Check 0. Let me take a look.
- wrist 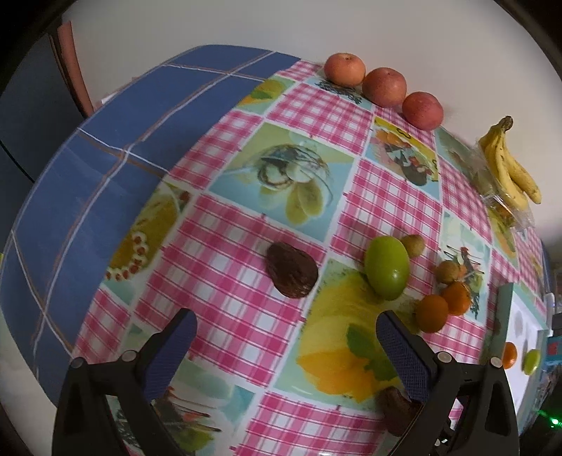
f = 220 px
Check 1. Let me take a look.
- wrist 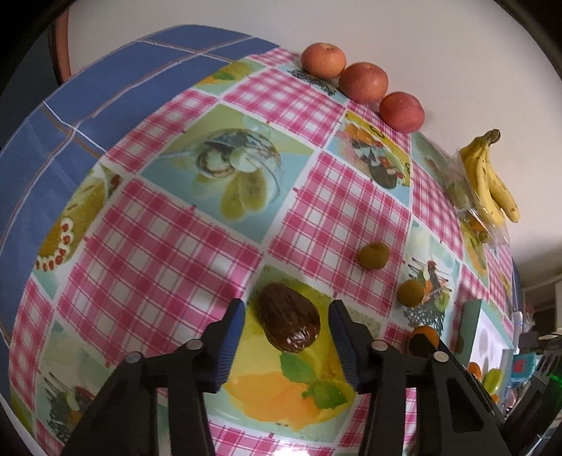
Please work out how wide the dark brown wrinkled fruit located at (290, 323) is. About 3.3cm, judging by the image.
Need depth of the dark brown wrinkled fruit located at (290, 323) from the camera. Roughly 11.3cm from the viewpoint.
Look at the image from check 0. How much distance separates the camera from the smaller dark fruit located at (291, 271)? I'd say 14.0cm.
